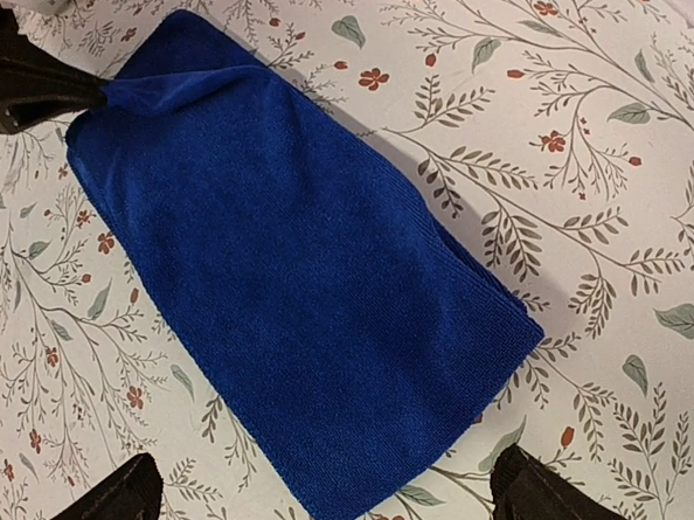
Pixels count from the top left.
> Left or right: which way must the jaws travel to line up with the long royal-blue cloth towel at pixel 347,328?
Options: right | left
right
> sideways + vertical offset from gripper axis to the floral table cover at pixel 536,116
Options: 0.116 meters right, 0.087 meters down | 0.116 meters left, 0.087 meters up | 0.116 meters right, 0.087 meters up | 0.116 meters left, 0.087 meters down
0.116 meters right, 0.087 meters up
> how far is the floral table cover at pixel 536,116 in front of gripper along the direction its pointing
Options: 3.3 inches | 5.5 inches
5.5 inches
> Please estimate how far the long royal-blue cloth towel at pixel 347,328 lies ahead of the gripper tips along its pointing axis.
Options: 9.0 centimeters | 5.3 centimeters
9.0 centimeters
